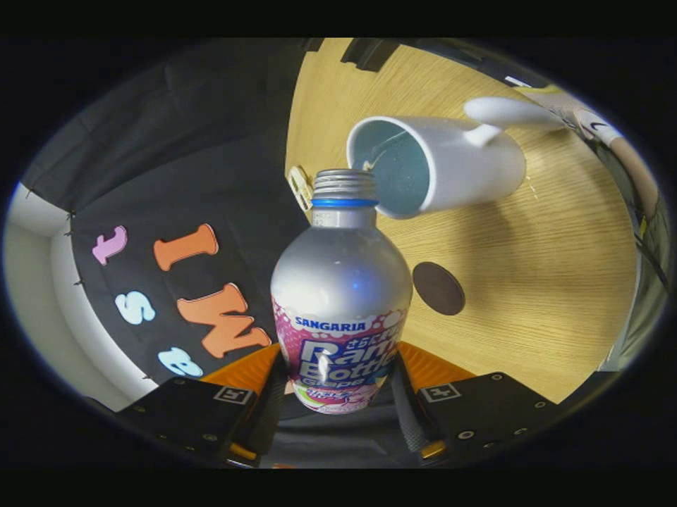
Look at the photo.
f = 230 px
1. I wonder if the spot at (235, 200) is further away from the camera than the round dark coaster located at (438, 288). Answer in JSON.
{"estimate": true}
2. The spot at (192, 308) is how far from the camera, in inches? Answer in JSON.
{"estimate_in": 25.6}
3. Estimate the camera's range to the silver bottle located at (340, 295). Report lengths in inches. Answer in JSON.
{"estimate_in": 3.1}
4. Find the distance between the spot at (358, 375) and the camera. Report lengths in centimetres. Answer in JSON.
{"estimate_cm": 9.5}
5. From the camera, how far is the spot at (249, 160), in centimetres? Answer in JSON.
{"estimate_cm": 66.4}
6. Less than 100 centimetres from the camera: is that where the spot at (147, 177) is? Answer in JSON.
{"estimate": true}
